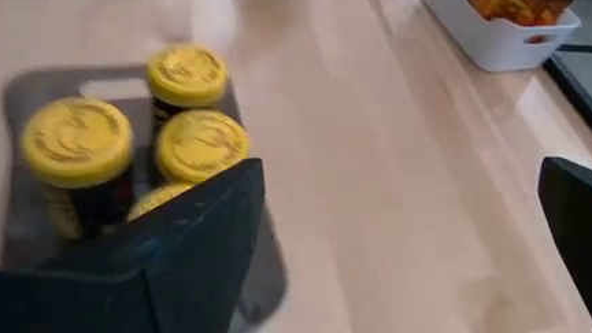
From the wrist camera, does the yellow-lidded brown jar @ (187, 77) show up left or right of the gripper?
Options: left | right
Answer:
left
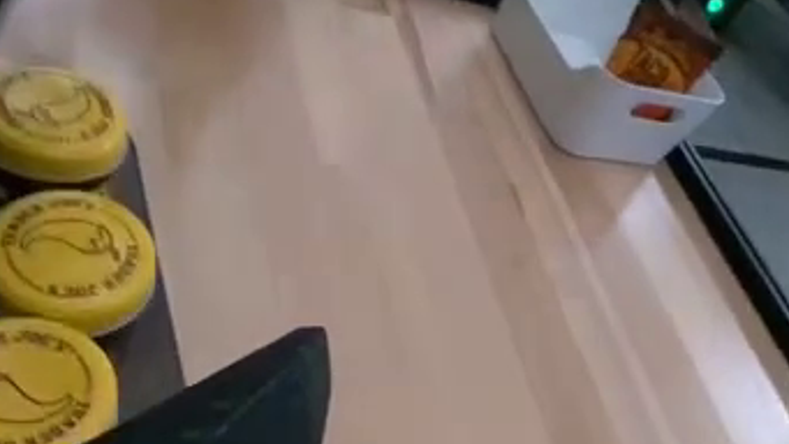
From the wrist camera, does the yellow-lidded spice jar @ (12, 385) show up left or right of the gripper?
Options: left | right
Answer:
left
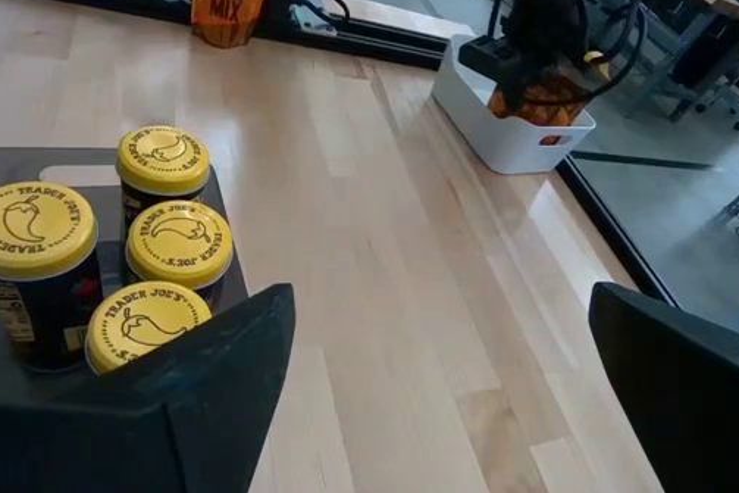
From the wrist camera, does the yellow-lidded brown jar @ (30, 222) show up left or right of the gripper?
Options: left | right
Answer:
left
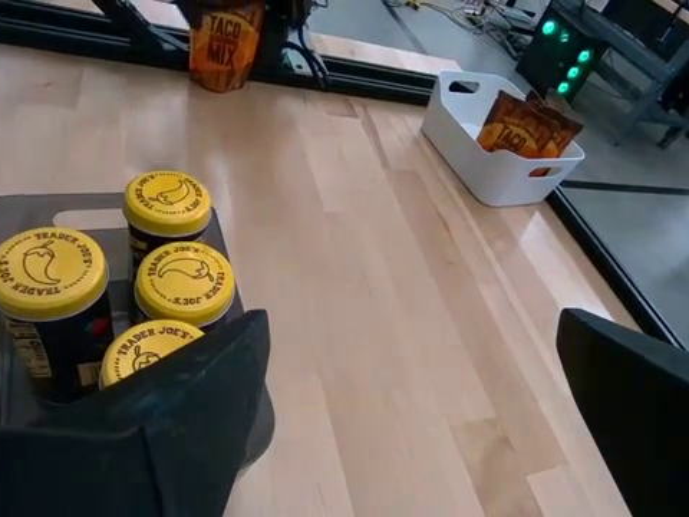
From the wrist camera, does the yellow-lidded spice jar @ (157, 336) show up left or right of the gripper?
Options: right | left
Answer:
left
